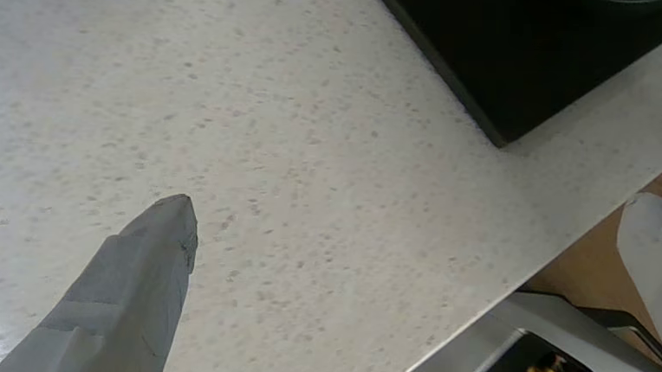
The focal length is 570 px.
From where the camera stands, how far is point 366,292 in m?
0.278

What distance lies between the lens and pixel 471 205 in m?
0.297

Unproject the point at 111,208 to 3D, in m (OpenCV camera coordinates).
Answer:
(-0.109, 0.012, 0.284)

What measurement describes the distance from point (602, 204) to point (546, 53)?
0.093 meters

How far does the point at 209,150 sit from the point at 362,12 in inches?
4.68

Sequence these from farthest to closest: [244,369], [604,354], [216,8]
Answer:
[604,354] → [216,8] → [244,369]

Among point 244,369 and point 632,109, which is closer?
point 244,369

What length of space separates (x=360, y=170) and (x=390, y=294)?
67 millimetres

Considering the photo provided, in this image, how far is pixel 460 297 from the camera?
0.919 feet

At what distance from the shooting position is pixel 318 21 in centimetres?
32.7

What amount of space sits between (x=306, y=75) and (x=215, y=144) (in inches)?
2.46

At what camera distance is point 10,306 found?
0.871 ft

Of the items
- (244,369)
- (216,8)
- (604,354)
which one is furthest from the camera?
(604,354)

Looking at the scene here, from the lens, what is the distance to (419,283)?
11.06 inches

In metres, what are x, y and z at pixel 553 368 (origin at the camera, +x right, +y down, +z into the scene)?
(0.342, 0.280, 0.822)

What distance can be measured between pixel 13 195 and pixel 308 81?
159 mm

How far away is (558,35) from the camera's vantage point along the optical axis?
0.329 metres

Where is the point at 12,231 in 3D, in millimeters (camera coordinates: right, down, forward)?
(-154, 23, 277)

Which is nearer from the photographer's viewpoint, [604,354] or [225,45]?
[225,45]

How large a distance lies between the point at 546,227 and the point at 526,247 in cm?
1.7

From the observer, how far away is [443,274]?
0.283 m

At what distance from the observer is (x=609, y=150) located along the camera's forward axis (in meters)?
0.317

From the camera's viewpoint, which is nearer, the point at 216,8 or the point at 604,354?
the point at 216,8
